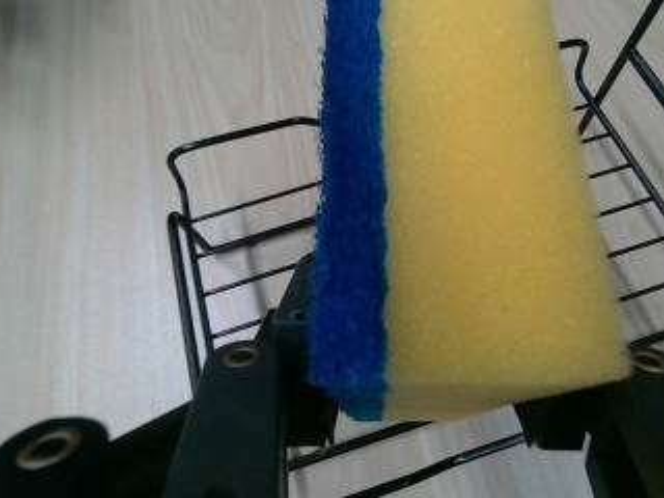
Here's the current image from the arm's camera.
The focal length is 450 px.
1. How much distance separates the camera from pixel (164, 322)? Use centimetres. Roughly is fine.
Around 22 centimetres.
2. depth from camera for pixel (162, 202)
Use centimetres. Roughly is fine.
Around 25 centimetres.
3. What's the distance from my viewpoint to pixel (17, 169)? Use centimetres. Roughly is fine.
Around 27 centimetres.
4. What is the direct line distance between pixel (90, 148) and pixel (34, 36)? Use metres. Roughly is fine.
Around 0.11 metres.
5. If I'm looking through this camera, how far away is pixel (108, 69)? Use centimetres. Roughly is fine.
Around 30 centimetres.
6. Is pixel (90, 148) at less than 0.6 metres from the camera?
Yes.
